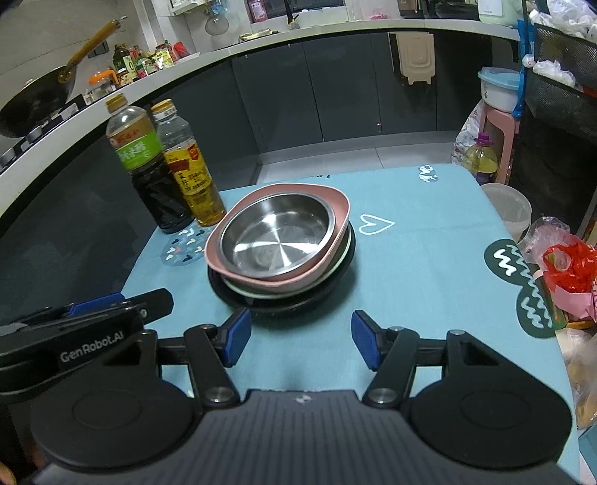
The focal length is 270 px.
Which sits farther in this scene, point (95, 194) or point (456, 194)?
point (95, 194)

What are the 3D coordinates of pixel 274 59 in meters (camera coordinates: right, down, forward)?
(-0.134, -0.974, 1.194)

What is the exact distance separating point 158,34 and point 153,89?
109.9 centimetres

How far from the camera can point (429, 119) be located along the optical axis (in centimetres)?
136.0

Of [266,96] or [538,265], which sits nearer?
[538,265]

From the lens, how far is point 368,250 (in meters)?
0.342

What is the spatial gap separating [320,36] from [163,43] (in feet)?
3.072

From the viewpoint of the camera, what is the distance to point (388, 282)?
0.993ft

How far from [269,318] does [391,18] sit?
1.975 m

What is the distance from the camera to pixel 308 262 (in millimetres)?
217

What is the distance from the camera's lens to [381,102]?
4.356 feet

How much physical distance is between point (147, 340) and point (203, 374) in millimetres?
28

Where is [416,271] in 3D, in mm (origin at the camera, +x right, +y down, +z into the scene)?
(134, 28, 303)

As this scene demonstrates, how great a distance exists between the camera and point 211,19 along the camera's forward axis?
127.3 cm

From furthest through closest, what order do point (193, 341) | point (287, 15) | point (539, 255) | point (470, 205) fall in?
point (287, 15)
point (539, 255)
point (470, 205)
point (193, 341)

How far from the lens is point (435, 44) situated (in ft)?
3.359

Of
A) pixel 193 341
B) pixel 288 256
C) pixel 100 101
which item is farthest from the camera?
pixel 100 101

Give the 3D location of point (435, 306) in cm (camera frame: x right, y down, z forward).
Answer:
(14.3, 6.2, 26.7)

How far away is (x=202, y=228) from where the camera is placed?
456 millimetres

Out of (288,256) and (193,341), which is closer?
(193,341)

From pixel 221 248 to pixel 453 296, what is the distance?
24.7 centimetres

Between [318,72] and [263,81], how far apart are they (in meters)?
0.296

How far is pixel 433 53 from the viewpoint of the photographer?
3.191 feet
